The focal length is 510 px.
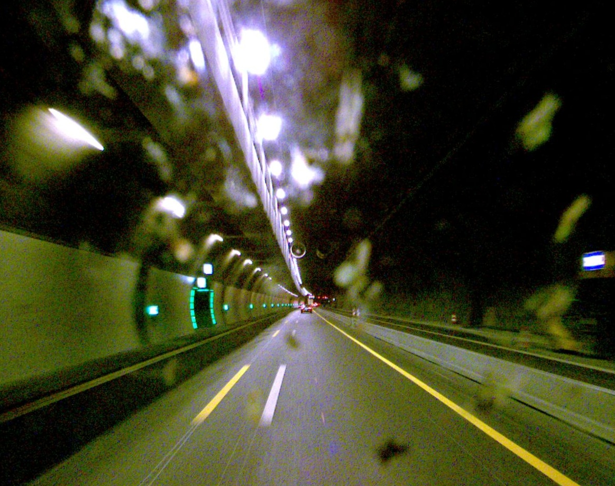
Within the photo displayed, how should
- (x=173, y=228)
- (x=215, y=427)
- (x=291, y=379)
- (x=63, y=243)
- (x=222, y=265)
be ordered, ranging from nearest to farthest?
(x=215, y=427), (x=291, y=379), (x=63, y=243), (x=173, y=228), (x=222, y=265)

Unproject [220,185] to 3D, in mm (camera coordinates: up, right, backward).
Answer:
(1704, -2770, -16193)

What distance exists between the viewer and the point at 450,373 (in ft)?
34.8

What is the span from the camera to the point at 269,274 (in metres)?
61.8

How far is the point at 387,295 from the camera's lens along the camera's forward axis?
64432 mm

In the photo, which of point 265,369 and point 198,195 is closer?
point 265,369

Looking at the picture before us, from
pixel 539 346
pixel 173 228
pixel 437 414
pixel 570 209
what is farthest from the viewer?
pixel 173 228

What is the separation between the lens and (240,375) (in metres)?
10.6

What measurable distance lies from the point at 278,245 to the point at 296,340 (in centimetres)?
1243

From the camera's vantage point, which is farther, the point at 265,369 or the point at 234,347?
the point at 234,347

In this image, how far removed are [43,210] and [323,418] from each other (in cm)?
814

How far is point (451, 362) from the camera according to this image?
37.0ft

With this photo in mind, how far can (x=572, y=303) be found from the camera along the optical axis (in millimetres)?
14654

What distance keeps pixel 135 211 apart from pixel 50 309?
4471 mm

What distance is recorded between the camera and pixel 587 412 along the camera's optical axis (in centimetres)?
588

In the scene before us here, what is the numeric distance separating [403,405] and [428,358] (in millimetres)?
6449

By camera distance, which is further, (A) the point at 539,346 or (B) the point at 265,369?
(A) the point at 539,346

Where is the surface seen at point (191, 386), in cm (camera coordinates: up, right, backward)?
(-262, -216, -919)

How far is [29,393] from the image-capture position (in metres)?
8.37

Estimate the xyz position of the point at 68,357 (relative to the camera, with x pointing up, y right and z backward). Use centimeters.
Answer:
(-285, -605, -1253)

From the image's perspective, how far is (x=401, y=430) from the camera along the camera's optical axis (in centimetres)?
592

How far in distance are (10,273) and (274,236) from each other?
18681 mm

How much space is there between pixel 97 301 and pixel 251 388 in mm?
8157
